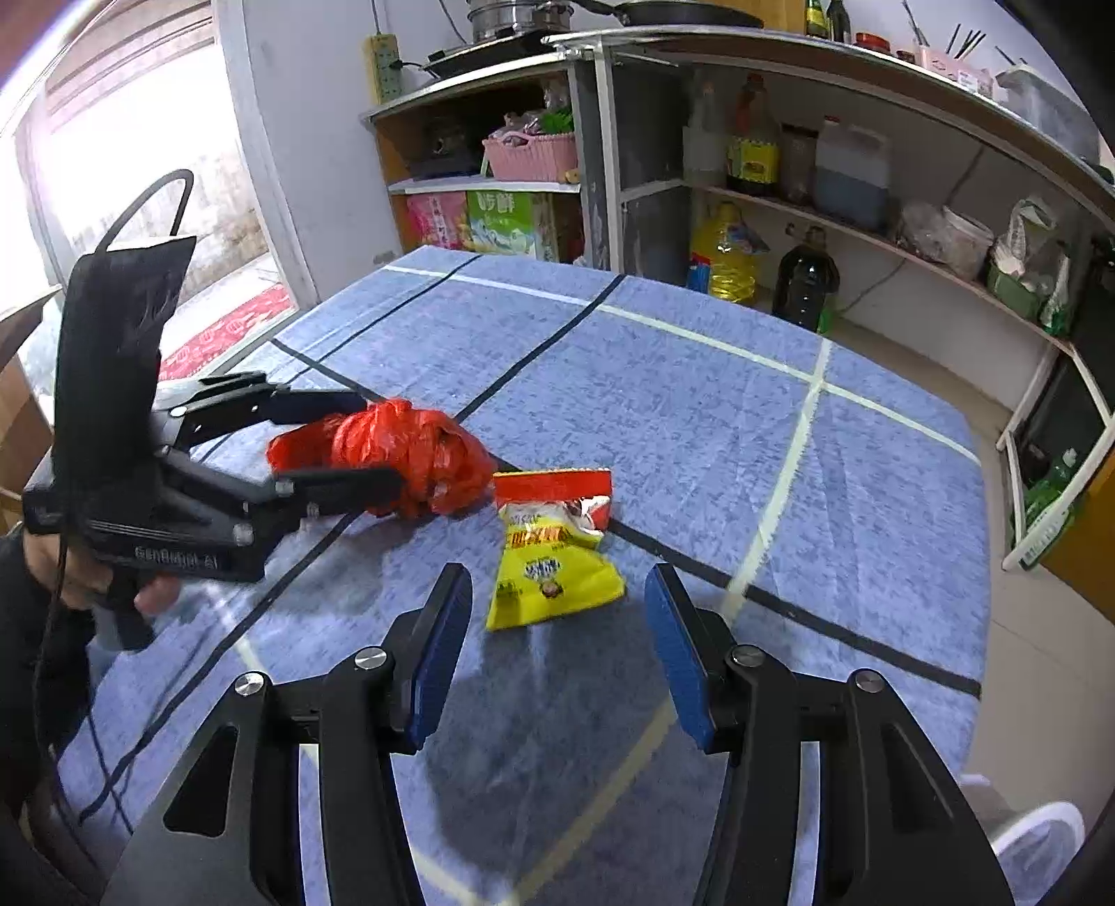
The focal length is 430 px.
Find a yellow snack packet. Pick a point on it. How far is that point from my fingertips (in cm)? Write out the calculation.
Where the fingertips would meet: pixel (558, 587), depth ≈ 12.9 cm
Yellow snack packet: pixel (555, 514), depth ≈ 15.4 cm
Ahead = object depth - fingertip depth = 15.4 - 12.9 = 2.5 cm
Right of the fingertips ≈ -0.1 cm
Down from the fingertips ≈ -2.0 cm
Straight-line distance = sqrt(ahead^2 + right^2 + down^2) = sqrt(2.5^2 + (-0.1)^2 + (-2.0)^2) = 3.2 cm
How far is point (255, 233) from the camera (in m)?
2.485
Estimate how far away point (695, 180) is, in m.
0.748
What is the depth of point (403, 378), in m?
0.268
